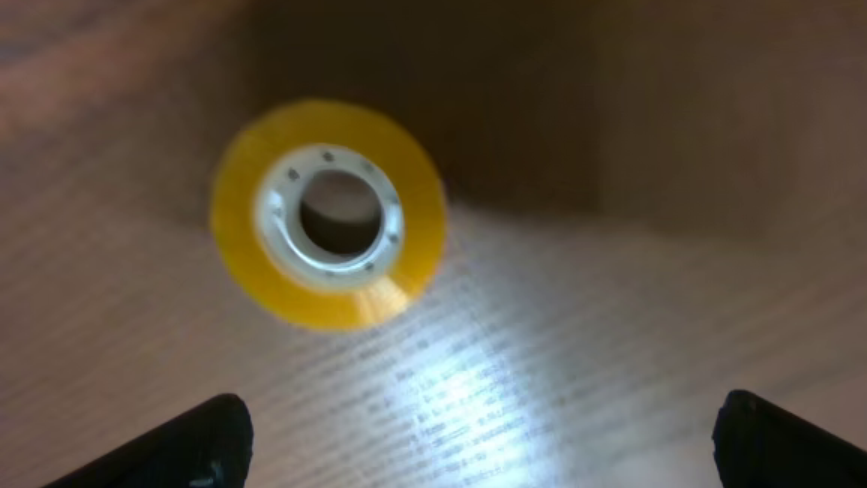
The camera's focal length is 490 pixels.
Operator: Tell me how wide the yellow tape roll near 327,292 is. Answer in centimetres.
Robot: 5.5 centimetres
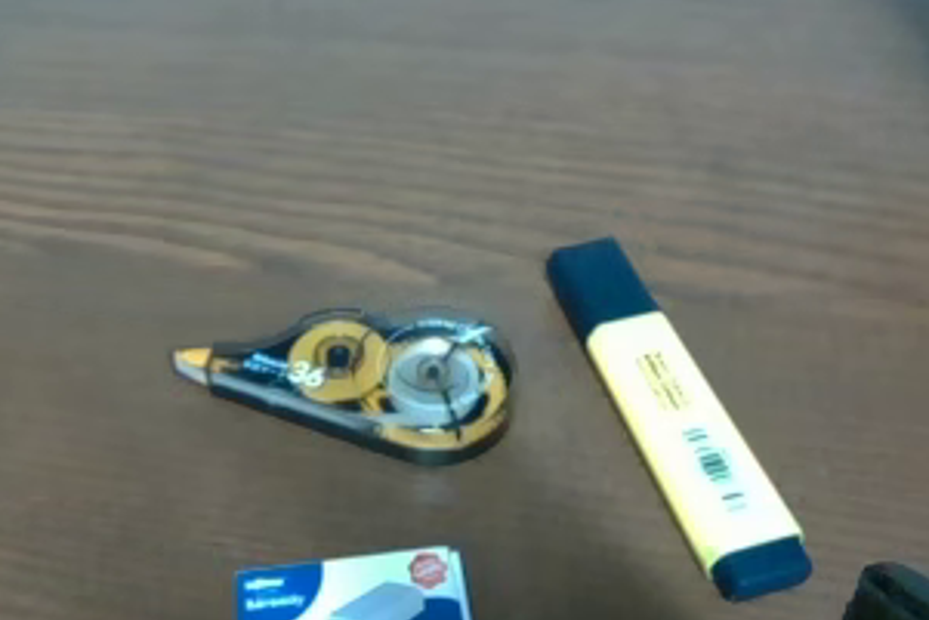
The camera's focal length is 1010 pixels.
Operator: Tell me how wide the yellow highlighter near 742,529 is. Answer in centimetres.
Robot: 2.4 centimetres
